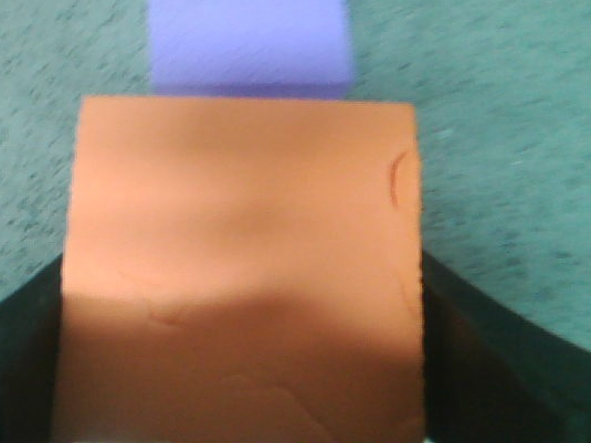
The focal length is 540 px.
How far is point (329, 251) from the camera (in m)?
0.09
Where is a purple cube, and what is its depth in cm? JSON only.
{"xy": [245, 2], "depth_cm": 16.8}
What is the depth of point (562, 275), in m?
0.21
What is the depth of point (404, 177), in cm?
9.1
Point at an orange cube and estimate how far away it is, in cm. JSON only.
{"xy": [240, 266], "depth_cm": 8.8}
